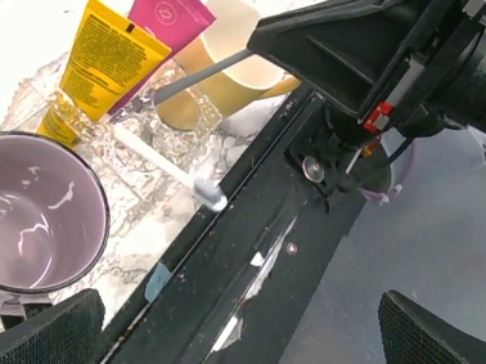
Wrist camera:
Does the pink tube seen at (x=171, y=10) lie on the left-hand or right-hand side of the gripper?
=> Left
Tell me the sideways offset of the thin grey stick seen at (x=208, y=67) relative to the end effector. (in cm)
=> 3.0 centimetres to the left
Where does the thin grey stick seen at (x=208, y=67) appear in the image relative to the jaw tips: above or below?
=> Above
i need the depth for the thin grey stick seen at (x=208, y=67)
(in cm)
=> Around 34.7 centimetres
